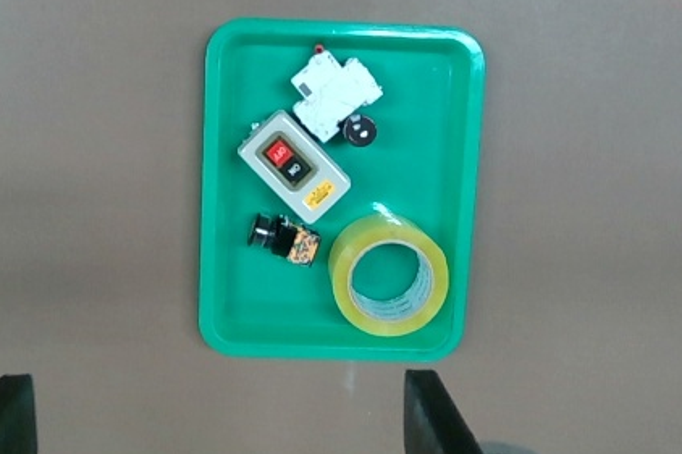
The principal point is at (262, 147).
1. Write the position of the tape relative to the camera as x, y, z, in centimetres, using the axes x right, y up, z forward.
(12.9, -16.5, 60.5)
